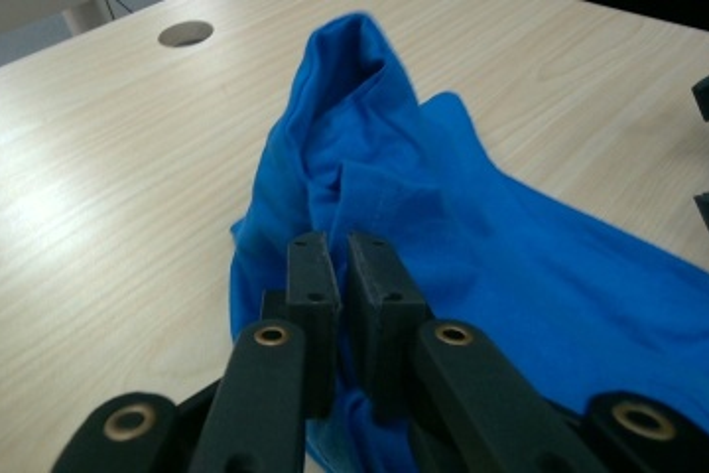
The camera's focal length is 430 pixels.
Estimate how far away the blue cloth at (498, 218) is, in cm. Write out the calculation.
Real size ≈ 18.6 cm
Opposite edges: (261, 165), (682, 260)
Apparent size = √((682 − 261)² + (260 − 165)²) = 432 px
Depth = focal length × real size / apparent size = 430 × 18.6 / 432 = 18.5 cm
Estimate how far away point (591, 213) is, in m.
0.215
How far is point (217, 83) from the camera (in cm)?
32.0
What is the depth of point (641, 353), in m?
0.163
